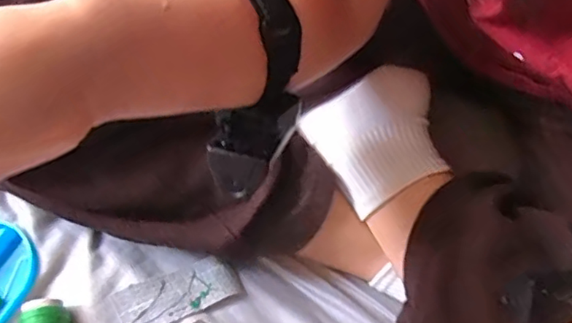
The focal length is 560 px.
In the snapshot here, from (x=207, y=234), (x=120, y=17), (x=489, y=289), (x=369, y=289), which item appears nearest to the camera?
(x=120, y=17)

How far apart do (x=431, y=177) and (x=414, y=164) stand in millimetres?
14

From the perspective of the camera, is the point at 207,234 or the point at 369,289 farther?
the point at 369,289

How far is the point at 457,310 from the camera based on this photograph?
325 millimetres

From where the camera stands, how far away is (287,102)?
11.65 inches

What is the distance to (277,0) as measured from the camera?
11.23 inches

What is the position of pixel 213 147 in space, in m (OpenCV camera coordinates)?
(-0.037, -0.007, 0.289)

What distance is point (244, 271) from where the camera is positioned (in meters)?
0.402

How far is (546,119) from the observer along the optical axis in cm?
39.1

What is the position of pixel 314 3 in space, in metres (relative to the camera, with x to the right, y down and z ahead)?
(0.015, -0.086, 0.317)

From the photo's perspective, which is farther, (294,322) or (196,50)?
(294,322)

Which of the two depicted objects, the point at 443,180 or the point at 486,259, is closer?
the point at 486,259

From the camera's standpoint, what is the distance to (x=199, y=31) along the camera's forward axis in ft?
0.789

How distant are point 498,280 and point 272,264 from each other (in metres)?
0.160

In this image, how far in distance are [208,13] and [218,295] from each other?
0.691 feet

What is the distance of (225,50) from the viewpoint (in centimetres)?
25.2

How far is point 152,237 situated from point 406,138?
183 millimetres

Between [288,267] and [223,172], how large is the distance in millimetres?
145

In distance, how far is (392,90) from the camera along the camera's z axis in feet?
1.295

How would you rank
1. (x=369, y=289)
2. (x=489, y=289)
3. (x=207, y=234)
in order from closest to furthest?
(x=489, y=289) → (x=207, y=234) → (x=369, y=289)

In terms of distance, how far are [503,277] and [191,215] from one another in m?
0.198

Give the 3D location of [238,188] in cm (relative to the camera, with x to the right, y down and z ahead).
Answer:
(-2.5, 1.5, 29.6)

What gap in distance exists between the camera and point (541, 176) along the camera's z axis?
385 mm
